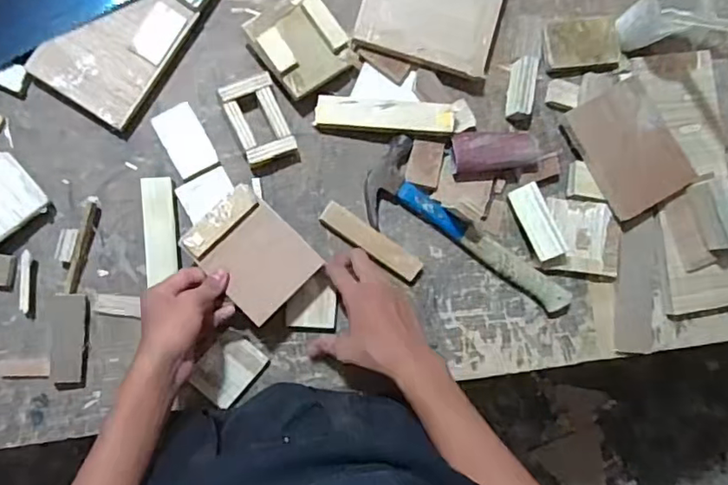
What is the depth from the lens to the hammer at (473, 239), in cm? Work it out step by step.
Opposite edges: (389, 144), (564, 314)
Actual size parallel to the image plane ≈ 28.9 cm
Size in pixels = √((564 - 389)² + (314 - 144)²) = 244 px
Focal length ≈ 570 px
Distance = focal length · actual size / size in pixels = 570 · 28.9 / 244 = 67.5 cm
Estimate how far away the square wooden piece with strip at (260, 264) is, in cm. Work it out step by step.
Opposite edges: (210, 211), (293, 296)
Actual size parallel to the image plane ≈ 12.7 cm
Size in pixels = √((293 - 210)² + (296 - 211)²) = 119 px
Distance = focal length · actual size / size in pixels = 570 · 12.7 / 119 = 60.8 cm
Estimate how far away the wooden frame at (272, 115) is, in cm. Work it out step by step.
Opposite edges: (242, 79), (275, 161)
Actual size parallel to the image plane ≈ 10.0 cm
Size in pixels = √((275 - 242)² + (161 - 79)²) = 88 px
Distance = focal length · actual size / size in pixels = 570 · 10.0 / 88 = 64.8 cm
